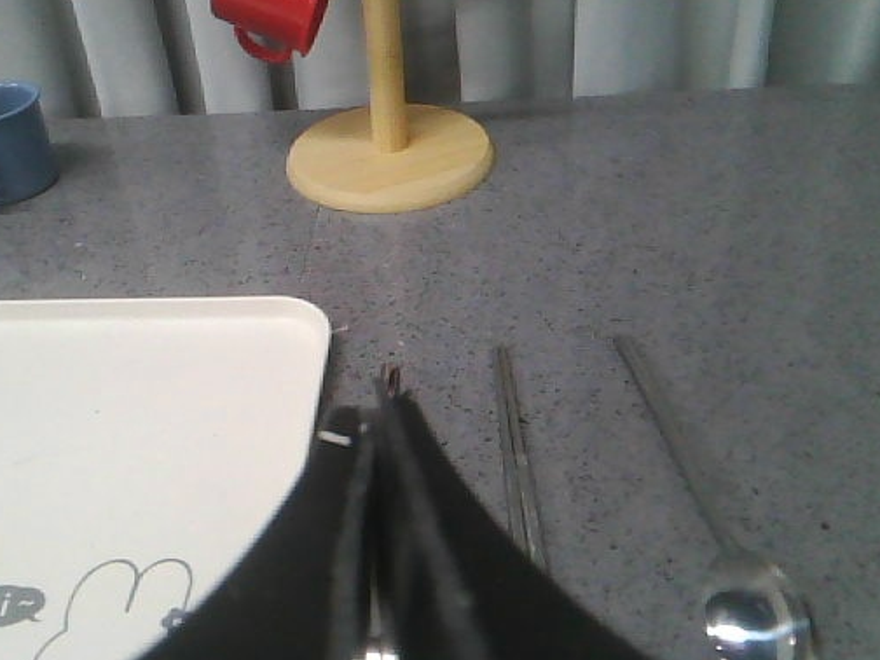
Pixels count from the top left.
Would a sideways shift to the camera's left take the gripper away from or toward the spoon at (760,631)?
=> away from
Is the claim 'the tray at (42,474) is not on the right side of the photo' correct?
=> yes
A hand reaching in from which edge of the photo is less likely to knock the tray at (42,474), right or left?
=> right
